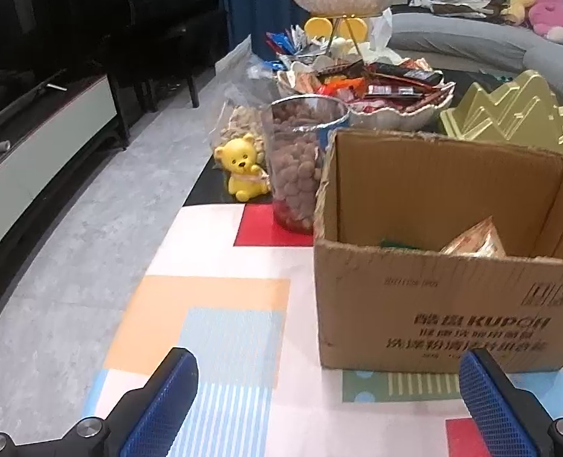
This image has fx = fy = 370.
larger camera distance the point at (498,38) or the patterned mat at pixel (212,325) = point at (498,38)
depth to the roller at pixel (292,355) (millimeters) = no roller visible
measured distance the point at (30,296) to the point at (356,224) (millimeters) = 1115
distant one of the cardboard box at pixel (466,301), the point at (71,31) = point at (71,31)
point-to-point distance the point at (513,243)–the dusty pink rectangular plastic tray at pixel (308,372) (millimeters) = no dusty pink rectangular plastic tray in view
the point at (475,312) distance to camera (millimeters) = 218
